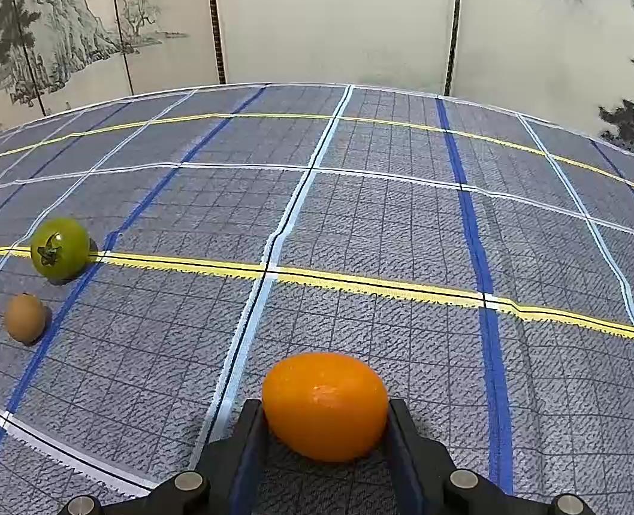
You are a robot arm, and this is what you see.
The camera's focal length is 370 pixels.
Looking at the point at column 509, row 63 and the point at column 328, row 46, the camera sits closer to the point at column 509, row 63.
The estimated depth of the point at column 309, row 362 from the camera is 10.5 cm.
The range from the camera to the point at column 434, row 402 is 12.3 cm.
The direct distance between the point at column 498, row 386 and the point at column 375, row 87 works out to 39.1 cm.
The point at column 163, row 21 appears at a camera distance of 76.5 cm.
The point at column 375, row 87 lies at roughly 41.7 cm from the camera.
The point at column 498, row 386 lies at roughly 12.5 cm from the camera.
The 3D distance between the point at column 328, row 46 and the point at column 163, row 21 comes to 46.6 cm.
